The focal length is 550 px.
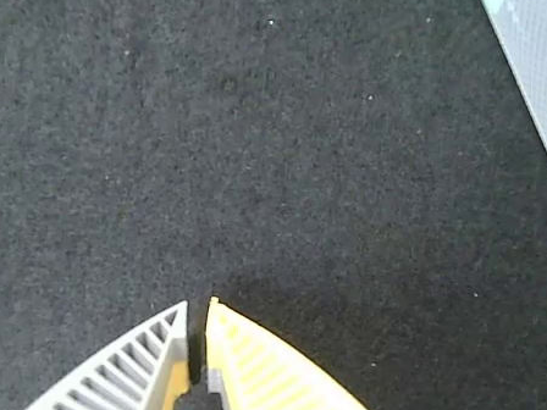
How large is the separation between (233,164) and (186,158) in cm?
1.2

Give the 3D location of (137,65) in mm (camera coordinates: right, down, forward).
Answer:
(-34, -35, 140)

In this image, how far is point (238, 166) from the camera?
138mm

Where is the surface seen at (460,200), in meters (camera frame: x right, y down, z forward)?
(0.044, -0.001, 0.138)

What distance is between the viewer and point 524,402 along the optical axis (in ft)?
0.441

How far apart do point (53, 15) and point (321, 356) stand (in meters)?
0.110

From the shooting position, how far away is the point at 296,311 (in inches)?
5.35

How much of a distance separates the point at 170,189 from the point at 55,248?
0.107ft

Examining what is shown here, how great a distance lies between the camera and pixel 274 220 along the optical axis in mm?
138

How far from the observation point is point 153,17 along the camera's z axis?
5.59 inches

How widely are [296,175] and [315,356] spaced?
4.5 centimetres

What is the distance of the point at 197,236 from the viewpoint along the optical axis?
0.137 meters

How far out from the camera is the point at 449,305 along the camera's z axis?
0.136 meters

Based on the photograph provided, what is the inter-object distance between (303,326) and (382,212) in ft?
0.110

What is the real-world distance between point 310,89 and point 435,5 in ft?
0.127

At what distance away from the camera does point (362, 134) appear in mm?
139

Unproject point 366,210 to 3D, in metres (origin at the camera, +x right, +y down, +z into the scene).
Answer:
(0.022, 0.001, 0.137)

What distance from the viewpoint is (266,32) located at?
14.2 centimetres
